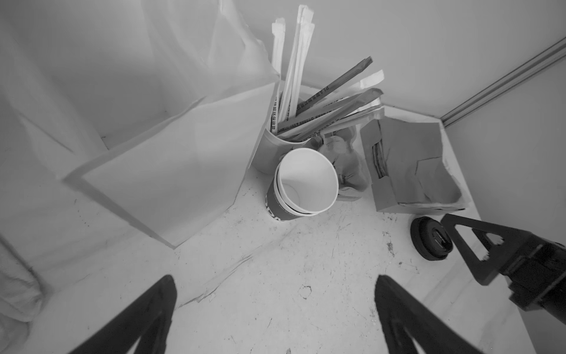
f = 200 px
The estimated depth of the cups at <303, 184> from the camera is 35cm.
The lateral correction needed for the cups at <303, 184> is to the right.
